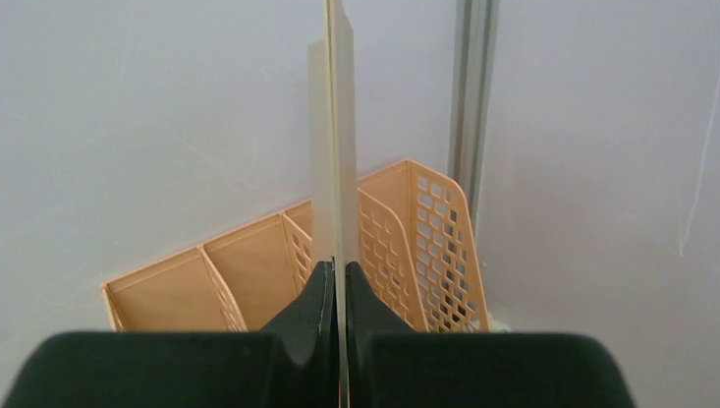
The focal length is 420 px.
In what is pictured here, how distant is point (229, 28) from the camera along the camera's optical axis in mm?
312

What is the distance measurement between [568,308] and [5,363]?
1.824ft

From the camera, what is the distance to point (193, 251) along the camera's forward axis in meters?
0.362

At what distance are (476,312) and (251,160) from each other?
292mm

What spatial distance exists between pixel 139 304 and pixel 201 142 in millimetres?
149

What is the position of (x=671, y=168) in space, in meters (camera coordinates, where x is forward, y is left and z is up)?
(0.358, -0.260, 0.029)

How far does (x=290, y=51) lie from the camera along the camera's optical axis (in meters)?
0.347

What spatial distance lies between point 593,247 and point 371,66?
0.970 feet

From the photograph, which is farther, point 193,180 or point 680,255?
point 680,255

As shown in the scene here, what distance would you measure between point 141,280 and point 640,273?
0.461 m

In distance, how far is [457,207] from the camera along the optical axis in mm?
437

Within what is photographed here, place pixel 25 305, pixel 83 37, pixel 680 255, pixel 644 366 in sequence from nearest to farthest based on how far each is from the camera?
pixel 83 37, pixel 25 305, pixel 680 255, pixel 644 366

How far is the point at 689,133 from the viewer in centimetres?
33.8

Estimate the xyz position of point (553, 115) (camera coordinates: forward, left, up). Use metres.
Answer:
(0.425, -0.192, 0.088)

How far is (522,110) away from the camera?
45.2cm

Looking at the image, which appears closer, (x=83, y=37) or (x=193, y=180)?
(x=83, y=37)

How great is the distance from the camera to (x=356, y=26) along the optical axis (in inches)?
14.75

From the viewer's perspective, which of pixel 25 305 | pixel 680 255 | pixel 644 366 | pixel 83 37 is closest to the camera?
pixel 83 37

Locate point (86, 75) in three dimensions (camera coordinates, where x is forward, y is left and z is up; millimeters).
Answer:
(270, 179, 84)

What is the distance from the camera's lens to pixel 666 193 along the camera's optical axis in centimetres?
36.8

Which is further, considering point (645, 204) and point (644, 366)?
point (644, 366)

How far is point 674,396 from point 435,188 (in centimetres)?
32.7

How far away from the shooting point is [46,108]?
265 mm
